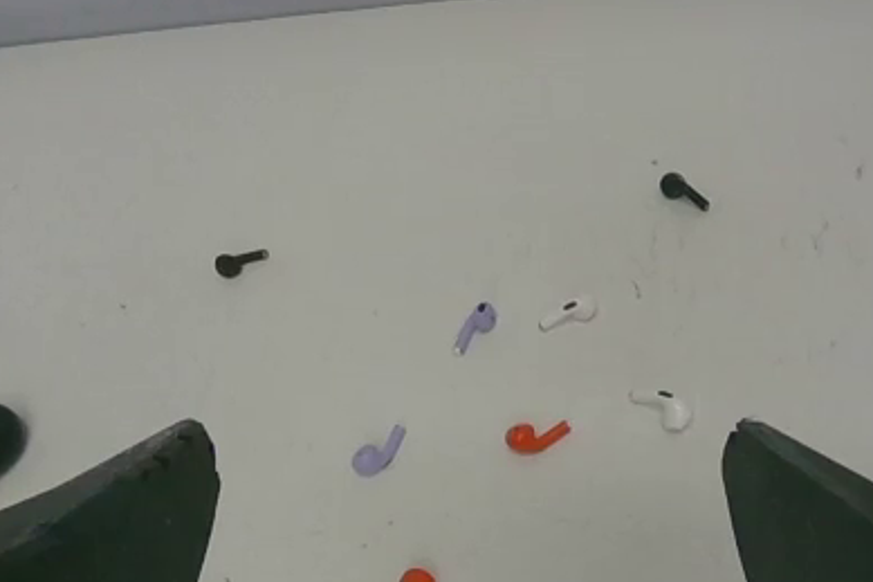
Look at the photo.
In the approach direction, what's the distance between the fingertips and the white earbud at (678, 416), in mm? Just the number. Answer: 160
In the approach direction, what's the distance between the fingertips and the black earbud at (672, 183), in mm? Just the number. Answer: 313
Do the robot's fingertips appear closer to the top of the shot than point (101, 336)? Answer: no
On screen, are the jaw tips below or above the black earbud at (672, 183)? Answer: below
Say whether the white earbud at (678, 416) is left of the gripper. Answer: no
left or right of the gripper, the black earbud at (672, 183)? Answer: right
